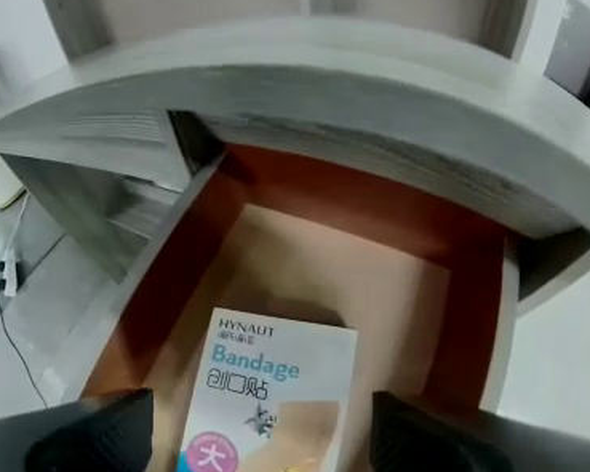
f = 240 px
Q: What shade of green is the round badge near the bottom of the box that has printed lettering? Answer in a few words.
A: It's pink, not green.
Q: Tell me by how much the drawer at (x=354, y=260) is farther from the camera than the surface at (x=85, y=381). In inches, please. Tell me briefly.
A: by 3.4 inches
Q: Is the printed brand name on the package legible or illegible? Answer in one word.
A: Legible
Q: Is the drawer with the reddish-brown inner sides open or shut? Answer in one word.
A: Open
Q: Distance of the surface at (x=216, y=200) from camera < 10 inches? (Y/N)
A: Y
